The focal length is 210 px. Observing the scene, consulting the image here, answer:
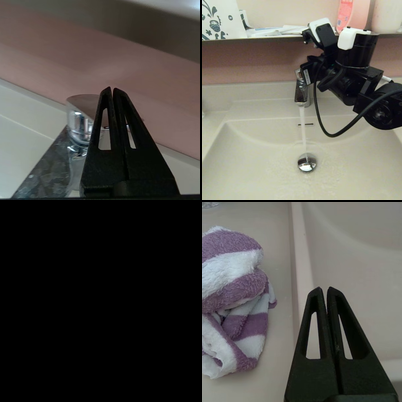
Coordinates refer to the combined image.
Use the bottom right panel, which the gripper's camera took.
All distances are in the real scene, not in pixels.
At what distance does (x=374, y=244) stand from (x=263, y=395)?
367 millimetres

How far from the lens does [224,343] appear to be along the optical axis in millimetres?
183

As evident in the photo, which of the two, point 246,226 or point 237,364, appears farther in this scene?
point 246,226

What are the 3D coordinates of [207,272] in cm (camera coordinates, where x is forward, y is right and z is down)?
(17.7, -7.8, -2.5)

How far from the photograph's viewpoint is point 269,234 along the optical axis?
373 millimetres

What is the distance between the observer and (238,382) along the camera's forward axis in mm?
189

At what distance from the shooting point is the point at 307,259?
22.3cm

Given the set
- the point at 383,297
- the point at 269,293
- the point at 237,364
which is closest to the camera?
the point at 237,364

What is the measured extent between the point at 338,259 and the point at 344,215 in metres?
0.09

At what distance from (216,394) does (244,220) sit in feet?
1.06

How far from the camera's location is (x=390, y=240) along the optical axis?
43.0cm

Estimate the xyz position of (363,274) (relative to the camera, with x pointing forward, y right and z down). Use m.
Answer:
(0.382, 0.110, -0.050)

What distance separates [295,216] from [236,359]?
20.5cm

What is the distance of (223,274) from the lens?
0.18 metres

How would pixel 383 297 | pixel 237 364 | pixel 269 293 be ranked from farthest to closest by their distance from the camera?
pixel 383 297
pixel 269 293
pixel 237 364

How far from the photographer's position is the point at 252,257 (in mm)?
205

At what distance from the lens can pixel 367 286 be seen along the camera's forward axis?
36.3cm

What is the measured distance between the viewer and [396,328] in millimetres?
311

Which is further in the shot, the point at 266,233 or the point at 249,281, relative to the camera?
the point at 266,233

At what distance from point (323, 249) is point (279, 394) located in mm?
271

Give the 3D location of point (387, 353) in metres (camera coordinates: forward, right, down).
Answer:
(0.282, 0.114, 0.069)

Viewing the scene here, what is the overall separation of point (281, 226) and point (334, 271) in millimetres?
128

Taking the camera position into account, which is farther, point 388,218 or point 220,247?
point 388,218
